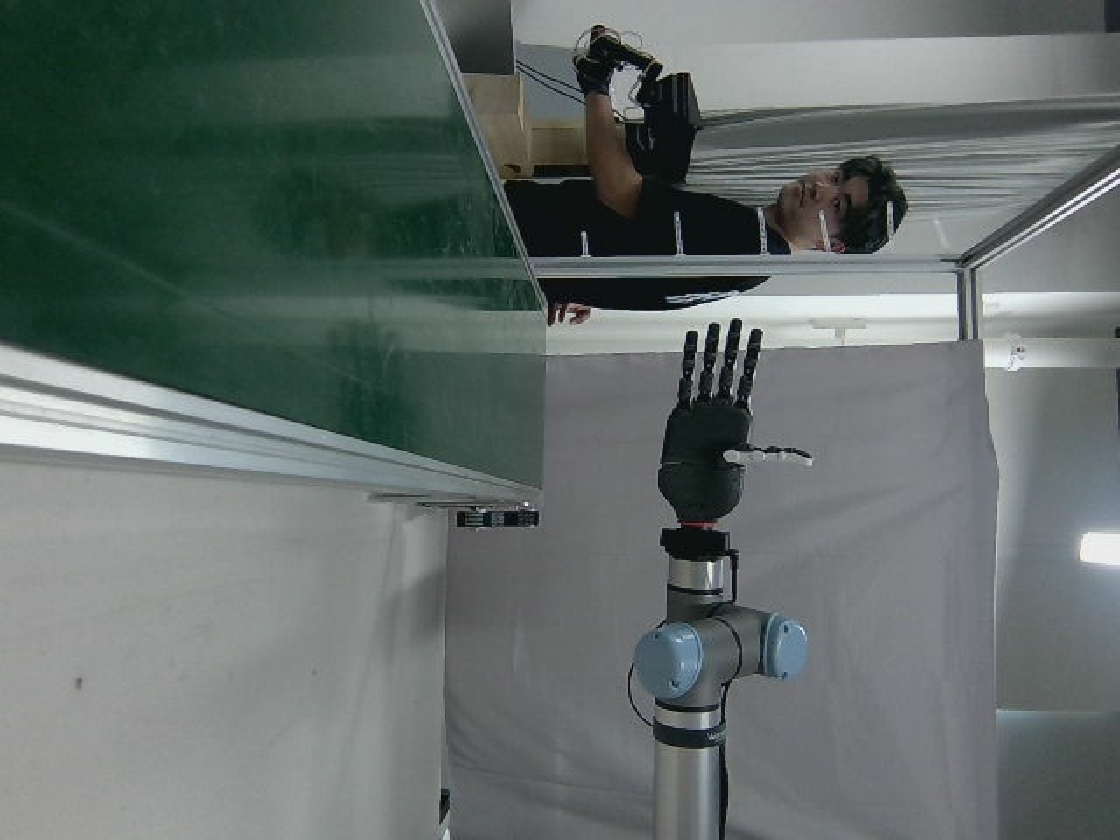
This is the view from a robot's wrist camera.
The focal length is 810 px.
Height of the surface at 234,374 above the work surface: 0mm
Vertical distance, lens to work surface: 114mm
